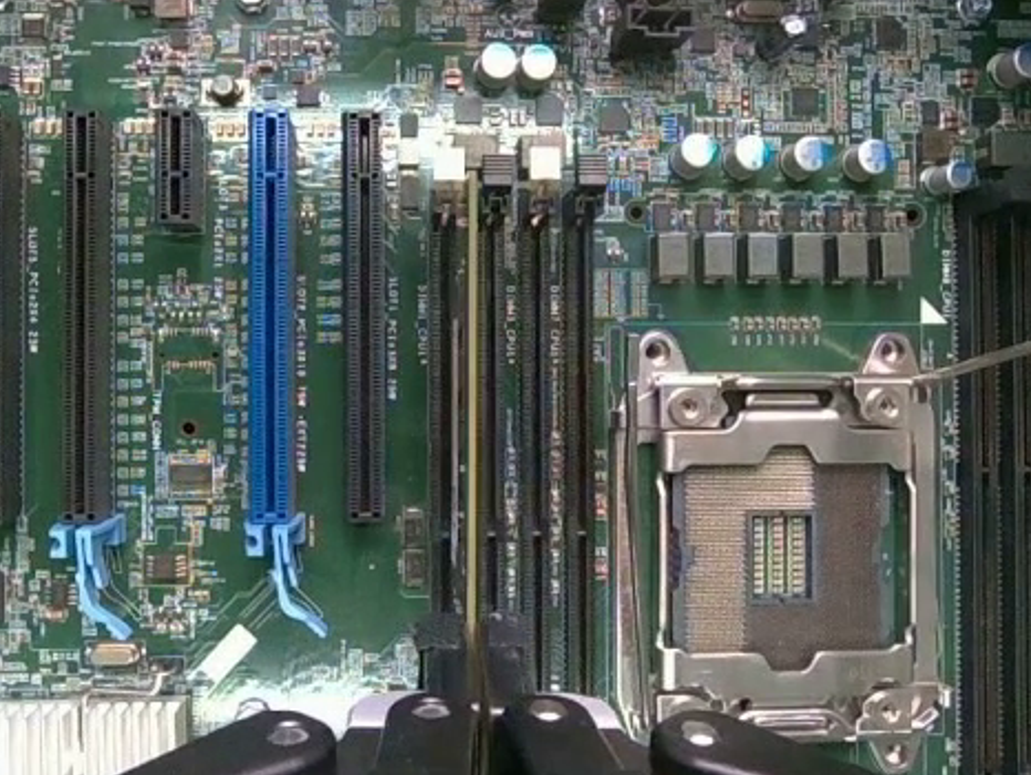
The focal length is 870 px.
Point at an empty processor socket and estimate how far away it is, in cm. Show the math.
Position in the image: (784, 550)
Edges: (662, 554), (936, 549)
Apparent size = √((936 - 662)² + (554 - 549)²) = 274 px
Physical size ≈ 6.5 cm
Distance = focal length × physical size / apparent size = 870 × 6.5 / 274 = 20.6 cm
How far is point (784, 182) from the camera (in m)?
0.203
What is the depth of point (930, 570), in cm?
20.1
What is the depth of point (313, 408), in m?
0.197
